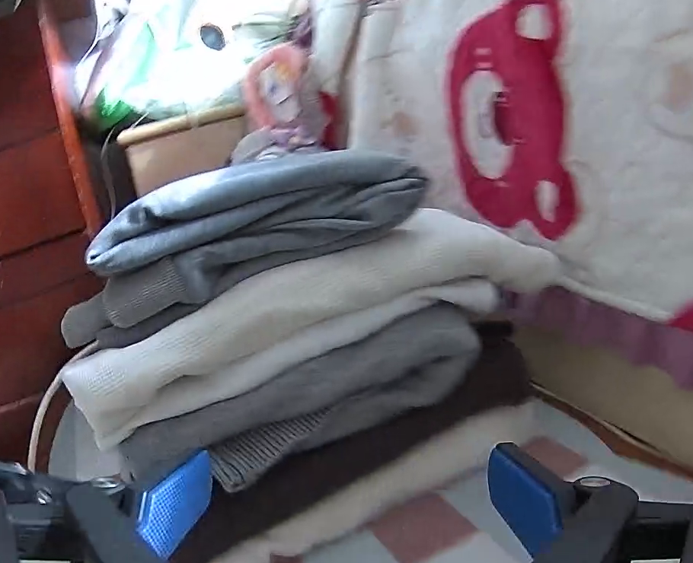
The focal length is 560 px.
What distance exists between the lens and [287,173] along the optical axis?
363 millimetres

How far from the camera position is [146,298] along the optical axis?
1.146ft

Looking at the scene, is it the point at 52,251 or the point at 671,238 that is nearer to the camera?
the point at 671,238

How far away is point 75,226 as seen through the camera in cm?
64.5

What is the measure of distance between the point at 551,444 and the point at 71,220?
1.957ft

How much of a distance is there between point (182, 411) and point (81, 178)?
42.9cm

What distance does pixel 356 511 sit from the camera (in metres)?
0.424

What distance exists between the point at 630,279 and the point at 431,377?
19.2 centimetres

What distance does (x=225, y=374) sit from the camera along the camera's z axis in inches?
14.65

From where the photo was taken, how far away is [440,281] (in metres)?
0.394

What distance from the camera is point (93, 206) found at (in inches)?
27.53

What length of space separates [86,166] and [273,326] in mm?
496

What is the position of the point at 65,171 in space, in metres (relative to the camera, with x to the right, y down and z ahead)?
(-0.341, -0.138, 0.620)

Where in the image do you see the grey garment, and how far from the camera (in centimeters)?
(265, 210), 36.1 centimeters

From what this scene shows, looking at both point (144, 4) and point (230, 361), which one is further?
point (144, 4)

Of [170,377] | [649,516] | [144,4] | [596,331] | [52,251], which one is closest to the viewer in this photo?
[649,516]

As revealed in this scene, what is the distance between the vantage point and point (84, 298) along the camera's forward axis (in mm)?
677

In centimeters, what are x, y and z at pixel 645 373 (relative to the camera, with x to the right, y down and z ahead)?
(26.3, 7.8, 44.4)
